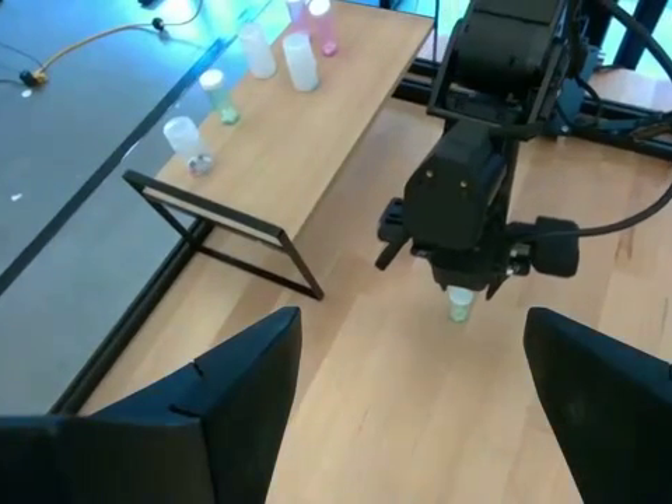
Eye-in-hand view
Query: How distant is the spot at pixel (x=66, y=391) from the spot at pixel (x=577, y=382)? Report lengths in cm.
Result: 62.2 cm
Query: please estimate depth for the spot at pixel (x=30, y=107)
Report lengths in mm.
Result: 2309 mm
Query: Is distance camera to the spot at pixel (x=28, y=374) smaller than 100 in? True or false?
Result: true
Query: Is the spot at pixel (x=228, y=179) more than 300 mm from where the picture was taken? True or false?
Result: true
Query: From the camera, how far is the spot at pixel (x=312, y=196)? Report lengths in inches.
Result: 19.2 in
